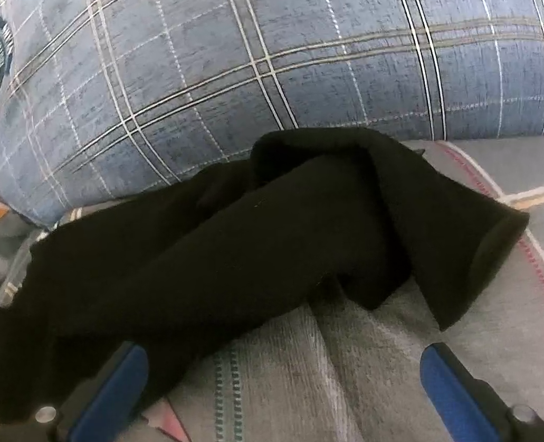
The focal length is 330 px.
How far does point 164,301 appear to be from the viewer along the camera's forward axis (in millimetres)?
149

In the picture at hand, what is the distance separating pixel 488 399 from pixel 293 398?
0.347 ft

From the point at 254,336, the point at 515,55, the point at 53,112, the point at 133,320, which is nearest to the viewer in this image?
the point at 133,320

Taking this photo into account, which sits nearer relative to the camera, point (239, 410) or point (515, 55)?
point (239, 410)

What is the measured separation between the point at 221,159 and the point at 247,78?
9.7 cm

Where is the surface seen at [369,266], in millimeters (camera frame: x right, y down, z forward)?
(49, 22, 157)

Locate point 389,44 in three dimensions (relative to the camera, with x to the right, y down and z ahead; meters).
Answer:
(0.109, -0.171, 0.262)

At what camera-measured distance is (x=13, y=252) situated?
1.279ft

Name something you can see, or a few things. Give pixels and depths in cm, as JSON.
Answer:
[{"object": "loose leg cuff", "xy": [495, 241], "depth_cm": 15.6}]

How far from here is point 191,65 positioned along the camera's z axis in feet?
0.97

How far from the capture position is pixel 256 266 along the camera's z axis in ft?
0.50

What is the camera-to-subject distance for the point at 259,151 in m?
0.19

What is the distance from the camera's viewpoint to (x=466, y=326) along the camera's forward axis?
0.14 meters

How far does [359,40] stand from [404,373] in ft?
0.91

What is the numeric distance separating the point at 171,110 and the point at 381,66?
0.22 meters

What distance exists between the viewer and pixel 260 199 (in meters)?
0.16

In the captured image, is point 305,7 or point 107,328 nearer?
point 107,328

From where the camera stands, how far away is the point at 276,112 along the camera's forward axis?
31.7cm
